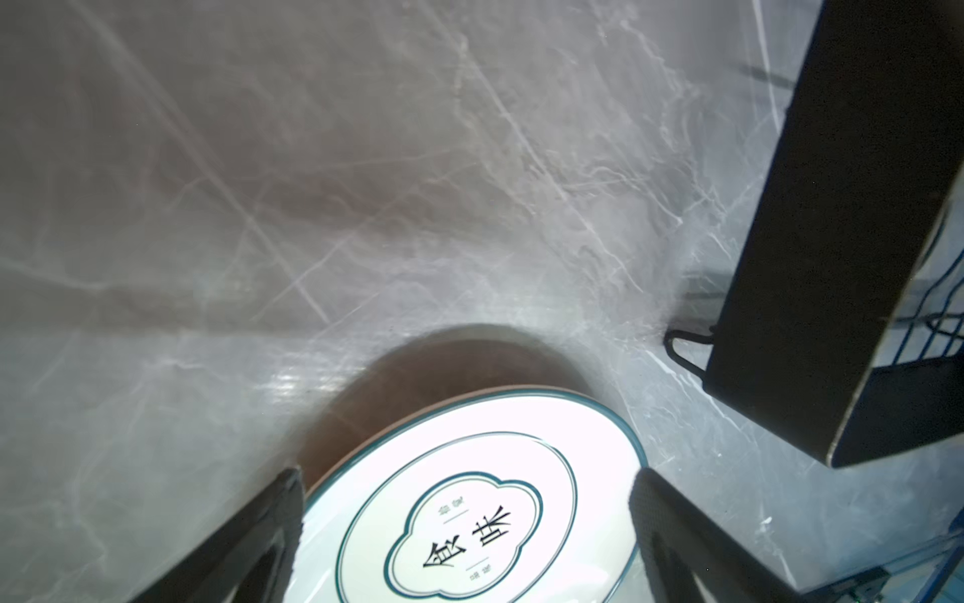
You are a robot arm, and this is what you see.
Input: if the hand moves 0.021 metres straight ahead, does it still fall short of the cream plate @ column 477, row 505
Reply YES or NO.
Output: YES
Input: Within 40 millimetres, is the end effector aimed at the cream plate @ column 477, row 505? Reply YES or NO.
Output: NO
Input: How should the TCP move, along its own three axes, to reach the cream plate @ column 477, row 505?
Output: 0.003 metres right, 0.081 metres down and 0.048 metres forward
